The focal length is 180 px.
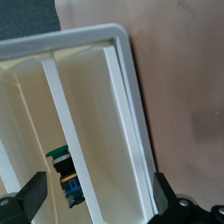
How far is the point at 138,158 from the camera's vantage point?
222 mm

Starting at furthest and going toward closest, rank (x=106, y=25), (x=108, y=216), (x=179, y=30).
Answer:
(x=108, y=216) > (x=106, y=25) > (x=179, y=30)

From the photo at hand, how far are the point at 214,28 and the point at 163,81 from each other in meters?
0.065

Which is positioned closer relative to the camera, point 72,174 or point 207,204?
point 207,204

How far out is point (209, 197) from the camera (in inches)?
6.15

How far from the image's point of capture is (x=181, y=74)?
14.7 centimetres

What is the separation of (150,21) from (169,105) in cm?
7.9

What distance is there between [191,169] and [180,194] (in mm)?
31

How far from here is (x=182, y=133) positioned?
0.546 ft

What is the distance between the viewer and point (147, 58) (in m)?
0.185

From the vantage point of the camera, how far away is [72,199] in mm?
228

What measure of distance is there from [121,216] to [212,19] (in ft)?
0.956

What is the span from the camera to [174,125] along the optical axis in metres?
0.174

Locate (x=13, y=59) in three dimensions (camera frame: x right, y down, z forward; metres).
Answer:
(-0.087, -0.047, 0.159)

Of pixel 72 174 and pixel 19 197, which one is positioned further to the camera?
pixel 72 174

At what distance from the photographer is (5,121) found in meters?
0.195

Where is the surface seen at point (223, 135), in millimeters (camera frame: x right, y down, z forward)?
(79, 17, 126)
